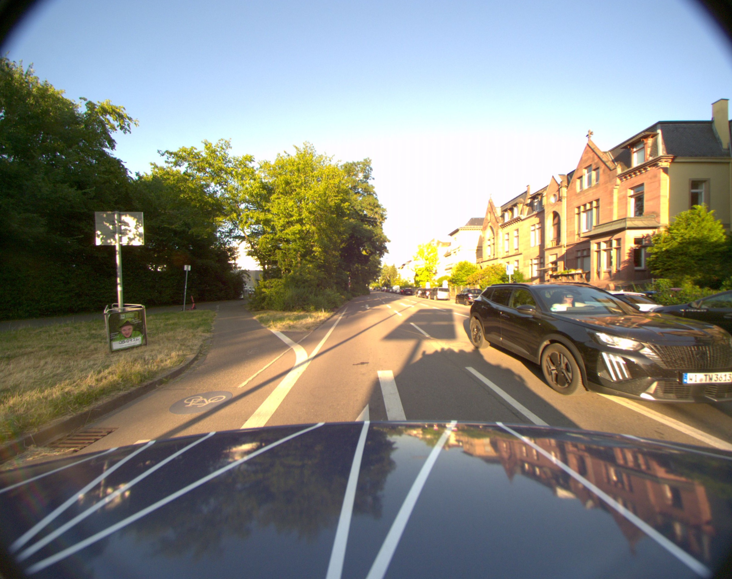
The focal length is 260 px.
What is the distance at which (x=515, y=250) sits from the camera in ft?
114

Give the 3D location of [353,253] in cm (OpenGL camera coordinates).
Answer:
(-211, 595, -3916)

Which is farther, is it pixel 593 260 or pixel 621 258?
pixel 593 260

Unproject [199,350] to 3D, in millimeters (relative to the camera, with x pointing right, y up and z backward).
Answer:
(-4518, -1568, -6921)

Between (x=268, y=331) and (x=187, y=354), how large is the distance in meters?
3.61

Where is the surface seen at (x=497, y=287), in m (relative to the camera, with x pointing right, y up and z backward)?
(15.13, 0.59, -29.95)

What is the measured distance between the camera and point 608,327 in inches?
145

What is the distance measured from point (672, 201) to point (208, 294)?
39.4m

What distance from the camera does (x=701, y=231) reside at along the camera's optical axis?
14121 millimetres

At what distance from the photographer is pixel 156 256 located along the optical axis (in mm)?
17516

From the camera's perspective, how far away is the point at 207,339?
27.8 feet

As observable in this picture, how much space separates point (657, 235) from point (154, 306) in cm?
3462

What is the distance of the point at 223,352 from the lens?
6.88 m

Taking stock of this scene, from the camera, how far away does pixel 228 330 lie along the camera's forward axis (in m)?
10.3

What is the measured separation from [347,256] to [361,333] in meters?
29.1

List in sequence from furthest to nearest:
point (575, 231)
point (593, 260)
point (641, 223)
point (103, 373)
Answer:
1. point (575, 231)
2. point (593, 260)
3. point (641, 223)
4. point (103, 373)

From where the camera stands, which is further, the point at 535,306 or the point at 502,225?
the point at 502,225

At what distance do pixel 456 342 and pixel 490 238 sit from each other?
128 feet

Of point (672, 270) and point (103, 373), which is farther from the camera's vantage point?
point (672, 270)

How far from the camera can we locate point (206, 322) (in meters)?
11.7

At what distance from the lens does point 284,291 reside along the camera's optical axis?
52.2 ft

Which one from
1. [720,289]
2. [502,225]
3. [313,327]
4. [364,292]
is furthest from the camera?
[364,292]

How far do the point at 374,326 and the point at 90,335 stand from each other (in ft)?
31.7
